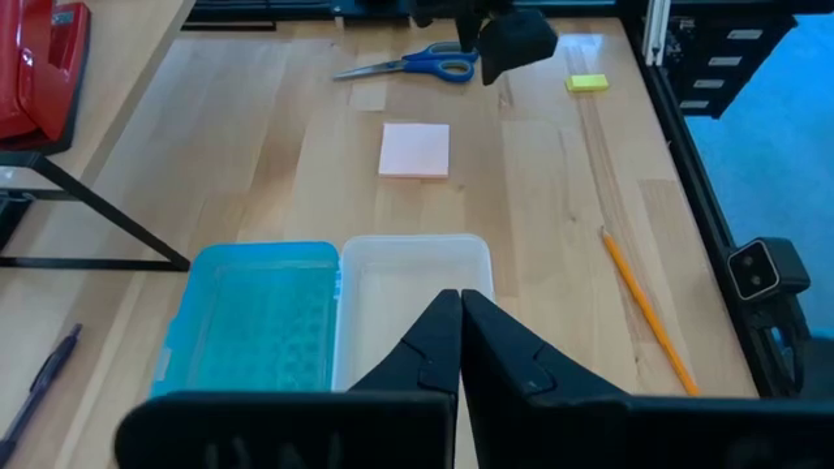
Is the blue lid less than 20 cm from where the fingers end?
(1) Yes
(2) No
2
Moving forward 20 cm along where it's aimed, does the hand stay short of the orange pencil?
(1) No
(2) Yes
2
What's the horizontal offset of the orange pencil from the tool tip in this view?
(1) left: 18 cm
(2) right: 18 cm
2
